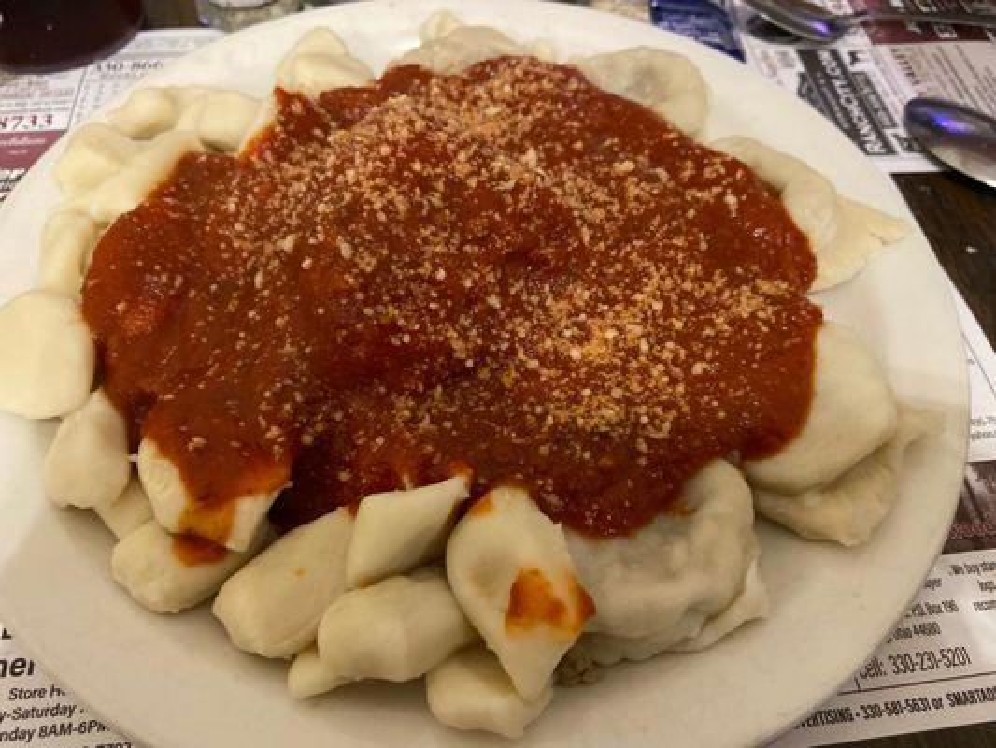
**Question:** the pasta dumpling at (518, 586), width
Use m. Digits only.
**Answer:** 0.027

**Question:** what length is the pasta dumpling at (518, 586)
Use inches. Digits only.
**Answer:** 1.8

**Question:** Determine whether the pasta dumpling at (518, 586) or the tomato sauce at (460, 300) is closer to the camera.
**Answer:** pasta dumpling

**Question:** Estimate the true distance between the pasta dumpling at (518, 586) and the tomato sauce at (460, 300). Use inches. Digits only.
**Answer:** 3.3

